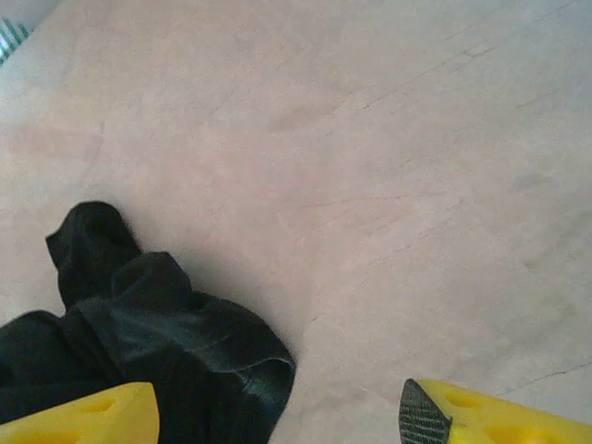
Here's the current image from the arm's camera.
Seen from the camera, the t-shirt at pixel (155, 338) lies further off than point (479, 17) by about 5.3cm.
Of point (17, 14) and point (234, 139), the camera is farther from point (17, 14).
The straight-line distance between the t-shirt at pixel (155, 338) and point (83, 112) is 20.1cm.
